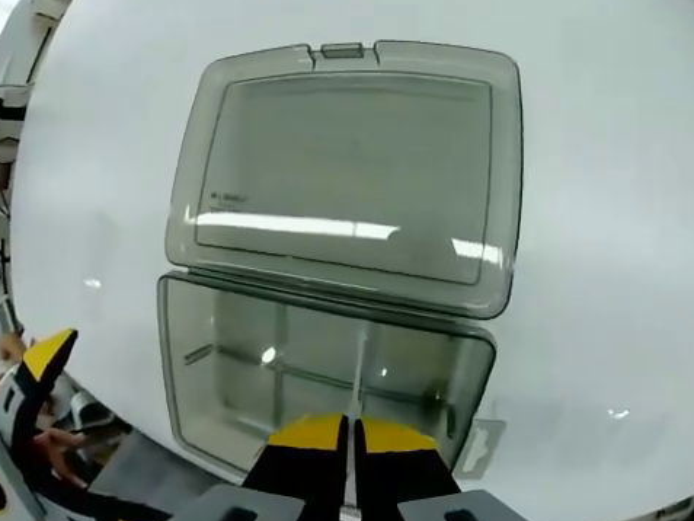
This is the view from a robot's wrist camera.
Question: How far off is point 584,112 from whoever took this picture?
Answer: About 4.6 in.

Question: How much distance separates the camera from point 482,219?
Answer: About 4.5 in.

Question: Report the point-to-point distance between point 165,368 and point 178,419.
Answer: About 1.4 in.

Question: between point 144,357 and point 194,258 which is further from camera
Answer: Point 144,357.

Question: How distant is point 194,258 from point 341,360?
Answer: About 3.7 in.

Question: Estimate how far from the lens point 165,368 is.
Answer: About 5.7 in.

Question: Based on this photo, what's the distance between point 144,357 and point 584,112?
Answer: About 14.0 in.

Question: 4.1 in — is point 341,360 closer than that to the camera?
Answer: No.

